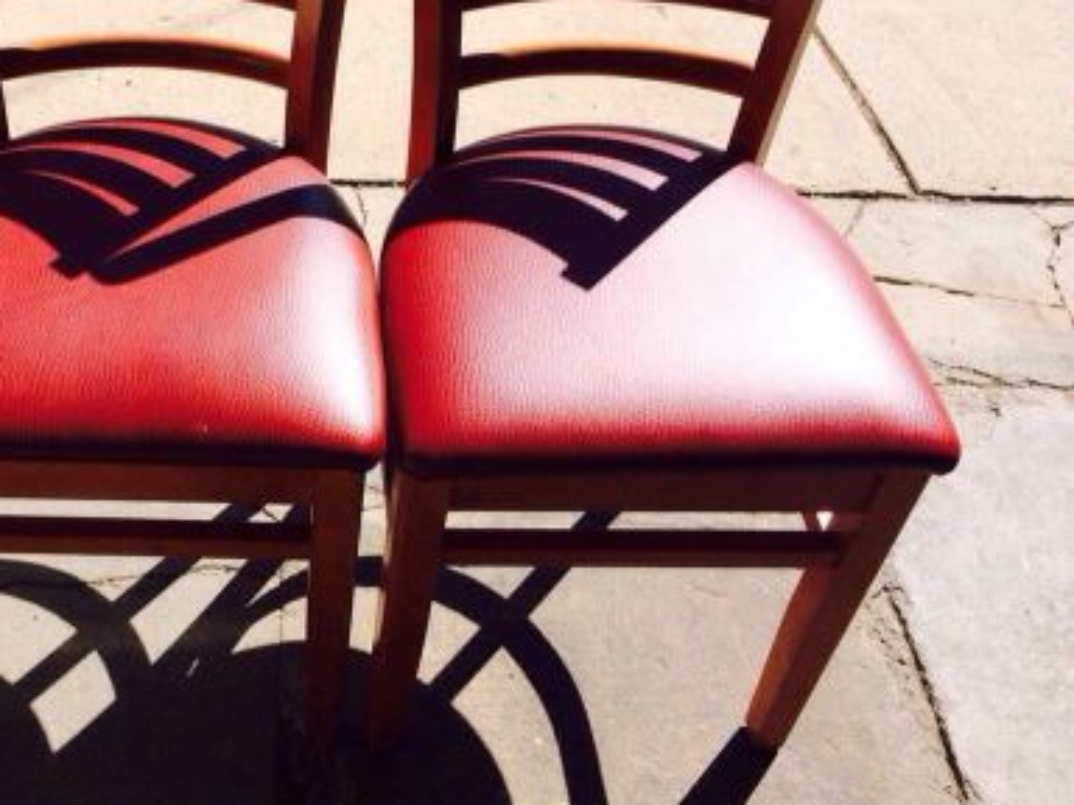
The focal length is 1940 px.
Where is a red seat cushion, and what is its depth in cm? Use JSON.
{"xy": [639, 320], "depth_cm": 149.5}
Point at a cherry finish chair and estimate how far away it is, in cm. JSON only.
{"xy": [124, 216], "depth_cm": 157.1}
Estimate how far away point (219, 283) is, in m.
1.508
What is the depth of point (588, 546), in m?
1.533
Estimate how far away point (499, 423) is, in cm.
142.8
